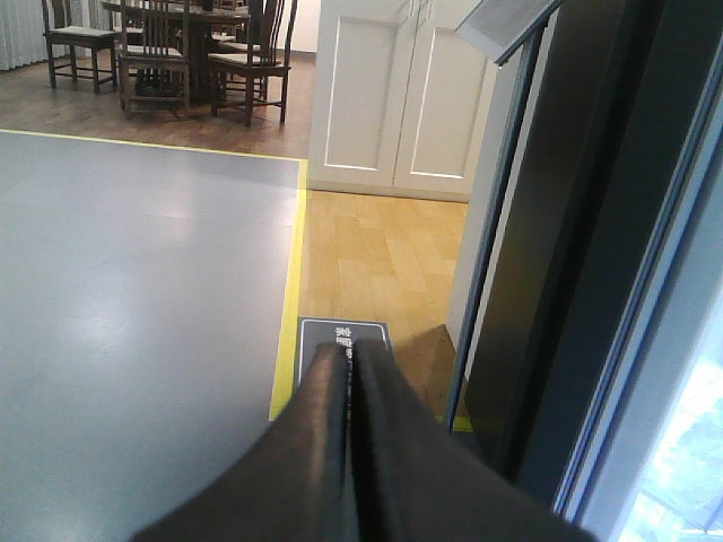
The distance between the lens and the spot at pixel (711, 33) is 0.32 meters.
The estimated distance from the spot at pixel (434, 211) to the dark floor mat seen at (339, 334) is 1.44 meters.
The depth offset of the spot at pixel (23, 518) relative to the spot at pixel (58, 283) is -0.83 meters.
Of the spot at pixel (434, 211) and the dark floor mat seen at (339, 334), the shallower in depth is the dark floor mat seen at (339, 334).
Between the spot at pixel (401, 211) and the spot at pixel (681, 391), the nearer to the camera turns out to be the spot at pixel (681, 391).
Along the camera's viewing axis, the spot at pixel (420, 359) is 1.78 meters out.
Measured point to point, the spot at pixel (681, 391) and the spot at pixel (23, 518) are 1.24 meters apart.
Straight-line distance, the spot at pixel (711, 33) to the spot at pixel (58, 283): 2.07 meters.
